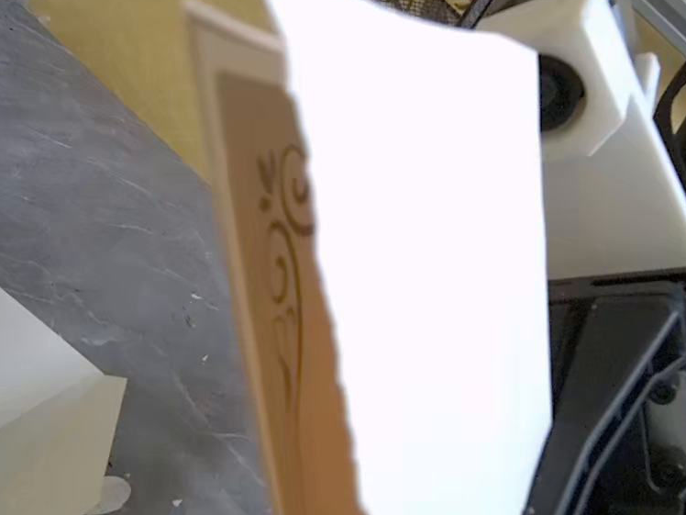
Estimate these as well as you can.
> How far apart are the spot at [679, 387] and the spot at [579, 404] in real space, point to point? Use inches. Format: JSON
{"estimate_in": 1.2}
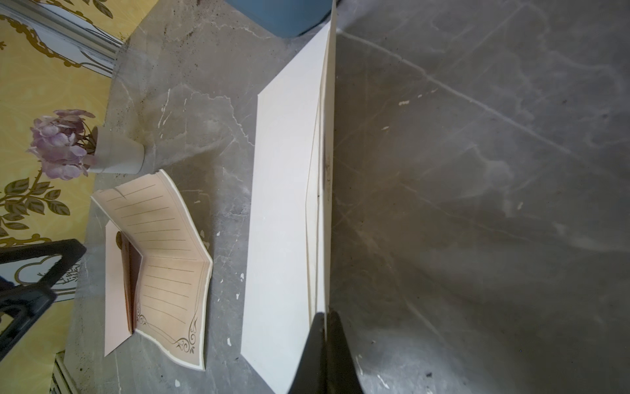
> How far apart are the spot at [525, 181] and the spot at [241, 124] in real space, point to point? Use inches. Format: JSON
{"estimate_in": 9.1}
